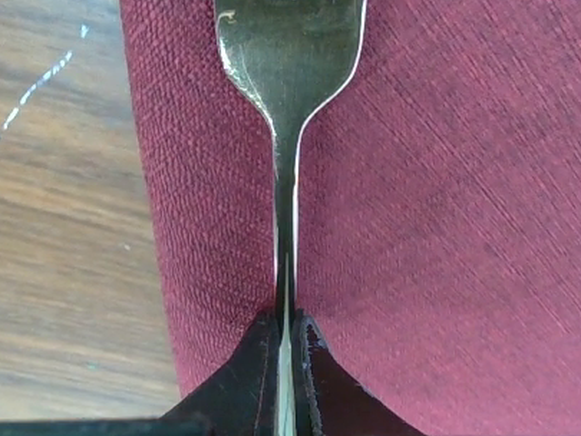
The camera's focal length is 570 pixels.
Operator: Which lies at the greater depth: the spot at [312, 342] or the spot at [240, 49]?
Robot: the spot at [312, 342]
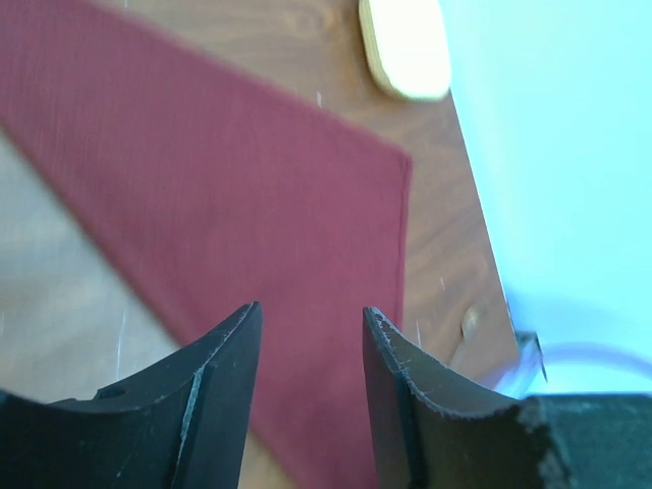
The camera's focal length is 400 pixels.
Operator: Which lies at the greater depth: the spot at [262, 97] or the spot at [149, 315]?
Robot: the spot at [262, 97]
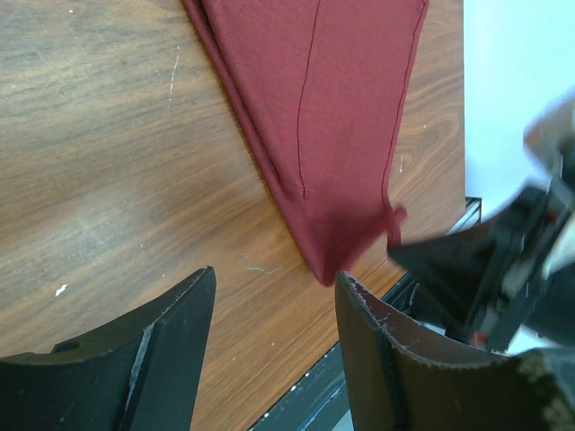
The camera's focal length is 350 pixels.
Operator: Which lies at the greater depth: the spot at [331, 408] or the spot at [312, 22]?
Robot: the spot at [331, 408]
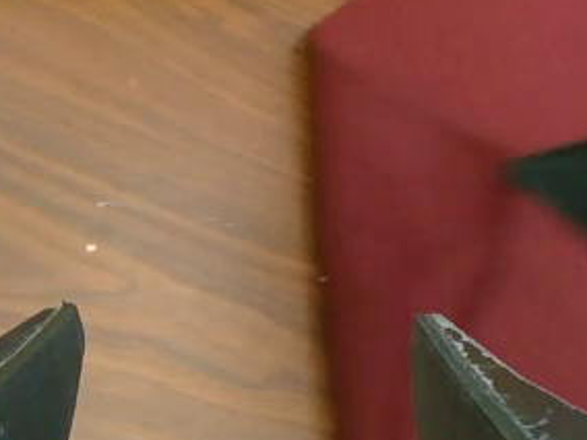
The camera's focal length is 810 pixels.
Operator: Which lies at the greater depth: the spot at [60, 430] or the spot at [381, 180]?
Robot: the spot at [381, 180]
